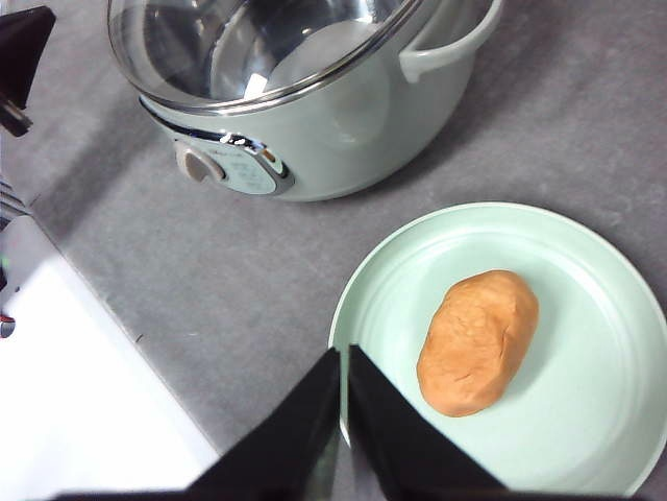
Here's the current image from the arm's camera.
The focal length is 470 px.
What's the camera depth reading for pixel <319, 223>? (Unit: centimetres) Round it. 38
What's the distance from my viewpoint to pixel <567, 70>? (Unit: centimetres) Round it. 36
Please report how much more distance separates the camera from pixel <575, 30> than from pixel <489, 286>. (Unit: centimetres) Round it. 10
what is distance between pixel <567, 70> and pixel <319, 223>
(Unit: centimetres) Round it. 22
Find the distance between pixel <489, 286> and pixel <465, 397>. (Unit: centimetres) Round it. 6
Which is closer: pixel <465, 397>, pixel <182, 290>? pixel <465, 397>
